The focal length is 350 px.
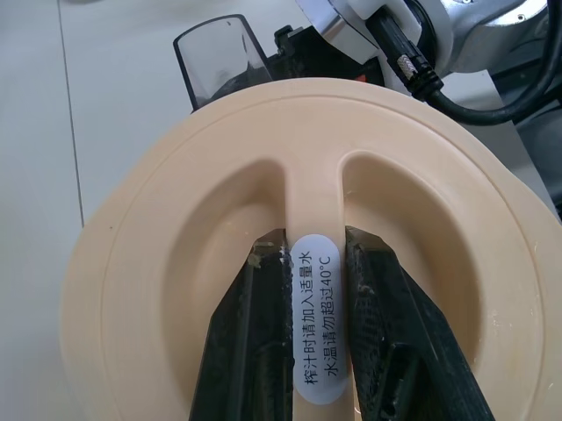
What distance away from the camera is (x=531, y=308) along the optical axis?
0.282ft

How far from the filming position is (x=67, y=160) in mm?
322

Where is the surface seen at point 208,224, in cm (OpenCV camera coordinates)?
(-2.2, 0.4, 10.6)

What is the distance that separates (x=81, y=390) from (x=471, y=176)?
0.388 feet

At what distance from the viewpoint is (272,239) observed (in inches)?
3.56

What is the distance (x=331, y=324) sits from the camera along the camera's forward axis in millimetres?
82

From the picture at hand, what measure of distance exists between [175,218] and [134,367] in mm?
39

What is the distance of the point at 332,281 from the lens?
8.5cm

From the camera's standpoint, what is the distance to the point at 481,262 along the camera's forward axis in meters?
0.090

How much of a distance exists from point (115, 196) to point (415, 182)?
86 millimetres

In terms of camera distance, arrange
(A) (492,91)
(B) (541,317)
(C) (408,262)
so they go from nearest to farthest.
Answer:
(B) (541,317)
(C) (408,262)
(A) (492,91)

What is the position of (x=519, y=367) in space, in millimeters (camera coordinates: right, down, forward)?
(57, 37, 82)

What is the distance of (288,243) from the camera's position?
0.295 feet

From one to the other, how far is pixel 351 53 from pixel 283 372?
161mm

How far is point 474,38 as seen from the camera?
171 mm

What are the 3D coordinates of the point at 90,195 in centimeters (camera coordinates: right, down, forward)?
(-17.1, -1.6, 31.2)

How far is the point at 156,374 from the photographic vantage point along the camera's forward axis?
0.283ft

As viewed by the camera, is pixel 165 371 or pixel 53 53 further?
pixel 53 53

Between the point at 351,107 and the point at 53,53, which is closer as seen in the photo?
the point at 351,107

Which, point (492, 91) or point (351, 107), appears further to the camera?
point (492, 91)

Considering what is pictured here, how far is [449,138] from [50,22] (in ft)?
1.426

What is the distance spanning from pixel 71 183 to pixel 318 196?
0.300m

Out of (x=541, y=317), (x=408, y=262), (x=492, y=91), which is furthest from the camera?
(x=492, y=91)
